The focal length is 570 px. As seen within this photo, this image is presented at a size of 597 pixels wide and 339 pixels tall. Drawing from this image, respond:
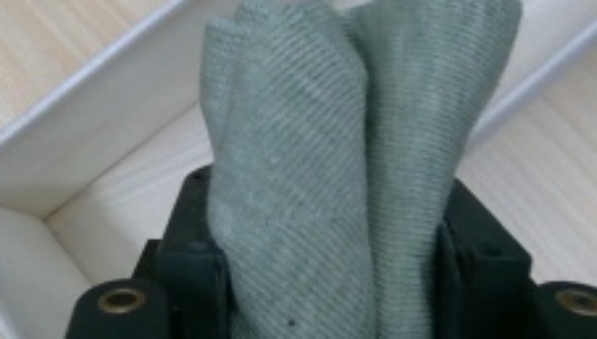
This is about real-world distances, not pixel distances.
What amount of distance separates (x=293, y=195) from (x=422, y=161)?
0.02 metres

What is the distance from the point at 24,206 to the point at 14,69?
98mm

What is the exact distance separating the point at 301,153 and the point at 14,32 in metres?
0.29

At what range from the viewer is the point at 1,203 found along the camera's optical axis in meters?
0.22

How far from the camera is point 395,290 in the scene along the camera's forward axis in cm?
8.2

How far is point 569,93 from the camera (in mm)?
312

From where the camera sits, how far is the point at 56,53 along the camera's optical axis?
303 millimetres

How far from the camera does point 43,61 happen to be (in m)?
0.30

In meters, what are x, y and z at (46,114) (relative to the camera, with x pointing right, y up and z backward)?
(-0.088, 0.019, -0.194)

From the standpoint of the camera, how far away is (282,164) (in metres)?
0.08

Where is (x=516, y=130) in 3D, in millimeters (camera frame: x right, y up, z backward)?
(114, 21, -306)

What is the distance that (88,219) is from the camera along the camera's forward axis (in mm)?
277

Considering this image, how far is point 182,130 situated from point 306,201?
22.2 cm

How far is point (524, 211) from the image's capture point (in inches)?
11.72

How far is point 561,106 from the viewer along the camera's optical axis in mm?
310

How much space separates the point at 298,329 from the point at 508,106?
5.87 inches

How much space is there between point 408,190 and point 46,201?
0.22 metres

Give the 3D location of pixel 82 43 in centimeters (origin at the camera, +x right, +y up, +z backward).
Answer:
(-11.7, 6.9, -30.5)
